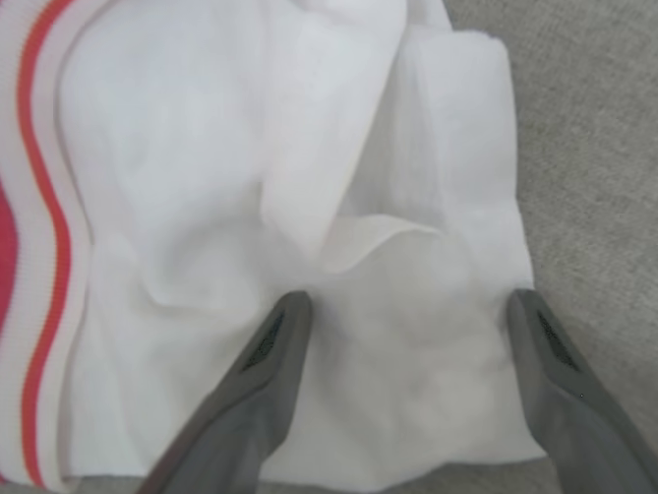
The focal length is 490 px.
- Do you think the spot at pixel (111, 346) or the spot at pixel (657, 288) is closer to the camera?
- The spot at pixel (657, 288) is closer to the camera.
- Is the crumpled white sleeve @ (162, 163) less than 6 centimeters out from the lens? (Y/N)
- N.
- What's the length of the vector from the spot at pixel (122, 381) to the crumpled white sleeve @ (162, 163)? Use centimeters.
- The distance is about 4.9 centimeters.
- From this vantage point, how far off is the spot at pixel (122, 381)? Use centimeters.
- The camera is 11.7 centimeters from the spot at pixel (122, 381).
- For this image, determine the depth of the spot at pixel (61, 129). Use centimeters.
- 11.3 centimeters or so.
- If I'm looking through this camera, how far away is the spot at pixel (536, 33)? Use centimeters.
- Somewhere near 10.4 centimeters.
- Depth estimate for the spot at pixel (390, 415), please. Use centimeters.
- Somewhere near 10.1 centimeters.
